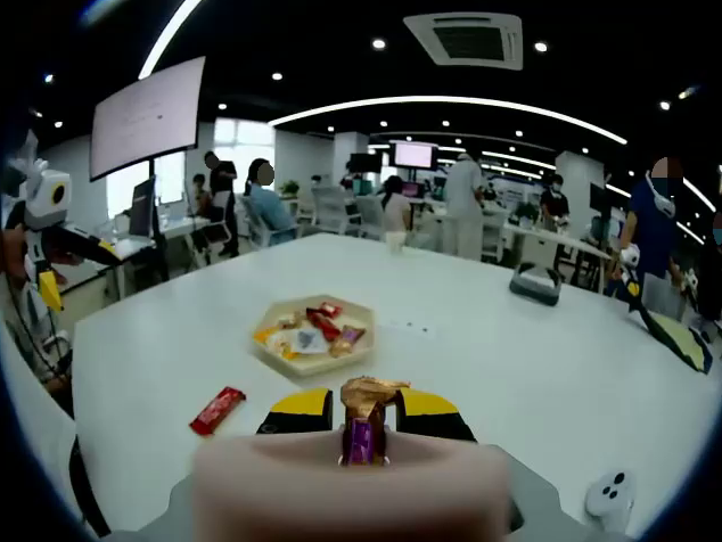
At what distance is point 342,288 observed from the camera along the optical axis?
1.967ft

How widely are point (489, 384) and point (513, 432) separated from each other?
0.094 m

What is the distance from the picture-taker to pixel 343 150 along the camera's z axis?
5.673 m

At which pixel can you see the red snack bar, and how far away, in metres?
[216, 408], 0.220 metres

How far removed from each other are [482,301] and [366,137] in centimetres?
637.4

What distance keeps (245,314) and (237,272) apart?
27.7 cm

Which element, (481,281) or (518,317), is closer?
(518,317)

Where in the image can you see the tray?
(261,350)

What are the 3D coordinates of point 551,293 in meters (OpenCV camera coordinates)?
(0.539, 0.058, 0.524)

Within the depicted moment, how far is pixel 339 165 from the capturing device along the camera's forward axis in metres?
5.827

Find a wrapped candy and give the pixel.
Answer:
(363,416)

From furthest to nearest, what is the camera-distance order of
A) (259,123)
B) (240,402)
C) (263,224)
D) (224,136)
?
(259,123) → (224,136) → (263,224) → (240,402)

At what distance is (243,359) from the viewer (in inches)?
13.01

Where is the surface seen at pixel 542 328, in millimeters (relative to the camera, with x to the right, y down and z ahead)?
(415, 128, 425)

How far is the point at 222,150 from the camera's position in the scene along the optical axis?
12.964 ft

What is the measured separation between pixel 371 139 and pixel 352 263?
620.5 cm

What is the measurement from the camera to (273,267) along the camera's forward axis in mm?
731

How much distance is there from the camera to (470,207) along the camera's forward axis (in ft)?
6.443

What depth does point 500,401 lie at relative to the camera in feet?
0.849

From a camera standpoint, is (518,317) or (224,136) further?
(224,136)
